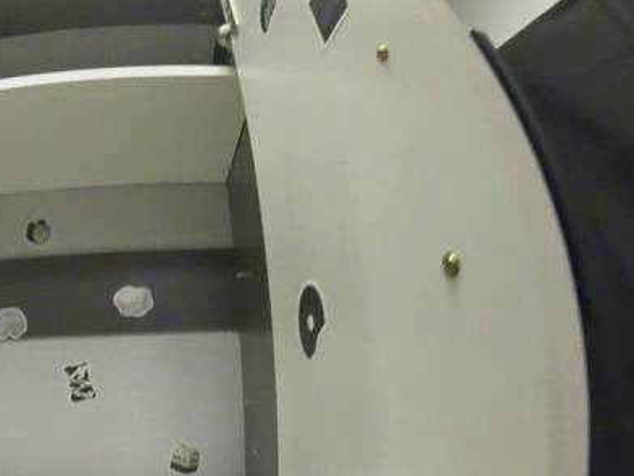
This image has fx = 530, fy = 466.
* **depth to point (405, 254):** 19.7 centimetres
* **depth to point (517, 281):** 13.7 centimetres
* **depth to point (428, 178):** 18.3 centimetres
* **depth to point (408, 66):** 18.9 centimetres
* **depth to point (354, 75):** 23.4 centimetres
